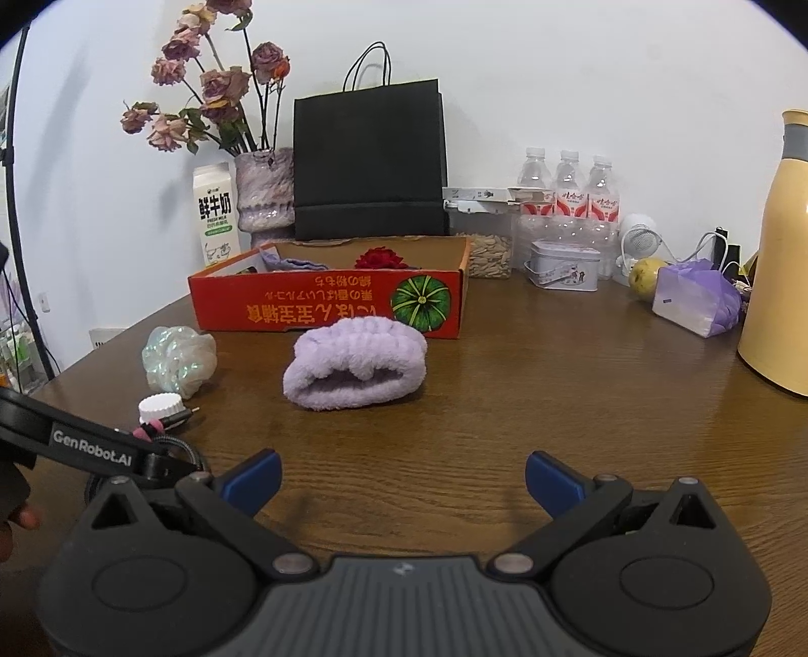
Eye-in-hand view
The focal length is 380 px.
Based on the photo, the length of the lilac towel is estimated at 0.10 m.
From the image, the width of the lilac towel is estimated at 0.06 m.
From where the picture was taken, the tin is about 0.52 m away.
Between the pear and the bag, the nearer to the camera turns out to be the bag.
Of the cap and the purple pouch, the camera is farther from the purple pouch.
